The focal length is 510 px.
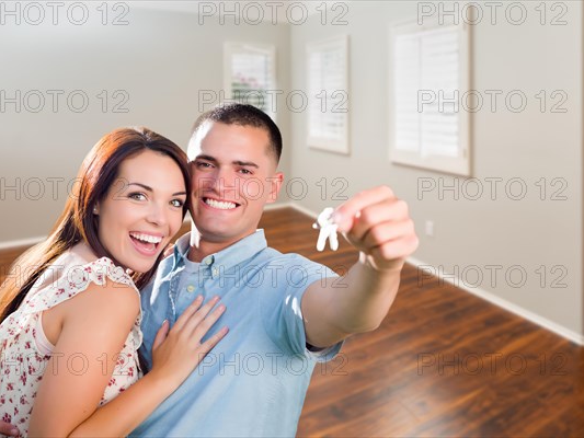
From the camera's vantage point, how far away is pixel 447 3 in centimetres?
361

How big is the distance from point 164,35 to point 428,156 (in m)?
3.45

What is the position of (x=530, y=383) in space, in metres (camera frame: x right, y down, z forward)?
(1.18, 0.82, 2.46)

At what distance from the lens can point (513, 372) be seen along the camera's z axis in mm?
2567

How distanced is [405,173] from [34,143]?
3.70 metres

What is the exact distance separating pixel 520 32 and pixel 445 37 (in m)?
0.68

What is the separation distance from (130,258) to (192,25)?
5.51 meters

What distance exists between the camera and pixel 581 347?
2819 millimetres

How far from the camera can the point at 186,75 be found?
19.5ft

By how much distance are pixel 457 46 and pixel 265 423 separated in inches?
130

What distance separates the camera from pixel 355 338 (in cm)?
304

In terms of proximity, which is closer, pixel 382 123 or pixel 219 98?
pixel 382 123

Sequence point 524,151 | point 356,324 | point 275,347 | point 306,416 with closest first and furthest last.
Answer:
point 356,324
point 275,347
point 306,416
point 524,151

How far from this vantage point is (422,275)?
13.4ft

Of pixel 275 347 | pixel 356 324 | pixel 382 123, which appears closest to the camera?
pixel 356 324

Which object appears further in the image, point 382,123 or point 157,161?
point 382,123

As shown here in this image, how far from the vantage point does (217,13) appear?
5983 millimetres

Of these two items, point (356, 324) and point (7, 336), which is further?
point (7, 336)

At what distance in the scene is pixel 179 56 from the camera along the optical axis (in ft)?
19.2

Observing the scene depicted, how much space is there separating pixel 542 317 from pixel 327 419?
5.55 feet

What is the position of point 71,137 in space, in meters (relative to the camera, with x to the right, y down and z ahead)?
(-2.31, -0.86, 5.36)

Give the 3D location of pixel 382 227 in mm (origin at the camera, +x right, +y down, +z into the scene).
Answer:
(111, 10, 612)

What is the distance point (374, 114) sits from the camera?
4.80m
